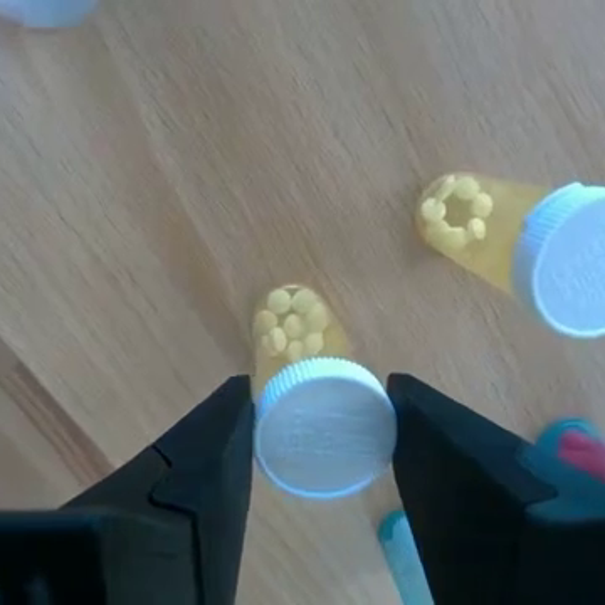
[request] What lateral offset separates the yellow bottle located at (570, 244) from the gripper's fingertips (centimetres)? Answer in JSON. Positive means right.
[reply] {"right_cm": 3.9}
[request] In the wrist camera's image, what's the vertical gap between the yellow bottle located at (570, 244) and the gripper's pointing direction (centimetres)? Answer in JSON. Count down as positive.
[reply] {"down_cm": -3.3}
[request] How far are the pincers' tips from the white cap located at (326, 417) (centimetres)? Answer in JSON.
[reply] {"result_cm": 1.4}
